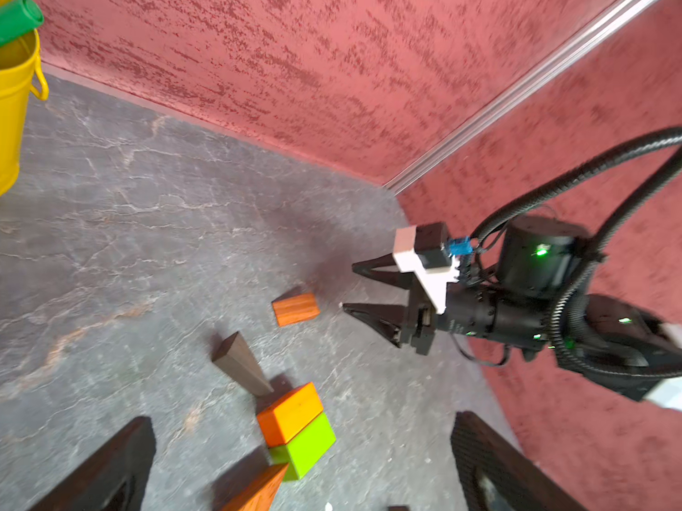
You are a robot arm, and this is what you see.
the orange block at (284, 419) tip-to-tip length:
0.065 m
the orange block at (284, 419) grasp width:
0.035 m
